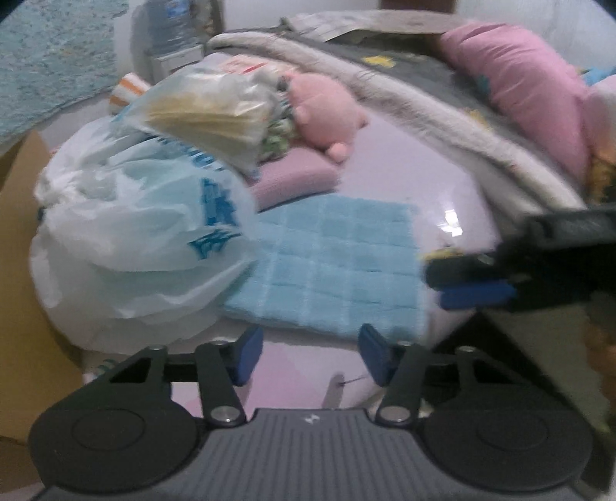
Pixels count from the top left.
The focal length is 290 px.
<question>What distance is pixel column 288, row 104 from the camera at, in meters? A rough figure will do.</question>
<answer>Its depth is about 0.27 meters.</answer>
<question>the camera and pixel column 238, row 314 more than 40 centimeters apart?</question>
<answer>no</answer>
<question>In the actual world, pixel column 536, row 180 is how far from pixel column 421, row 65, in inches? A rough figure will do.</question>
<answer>They're about 14 inches apart.</answer>
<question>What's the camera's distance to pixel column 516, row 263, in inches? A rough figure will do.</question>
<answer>That's 5 inches.</answer>
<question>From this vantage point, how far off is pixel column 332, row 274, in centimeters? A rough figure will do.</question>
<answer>22 centimeters.</answer>
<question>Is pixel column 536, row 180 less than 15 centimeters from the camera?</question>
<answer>no</answer>
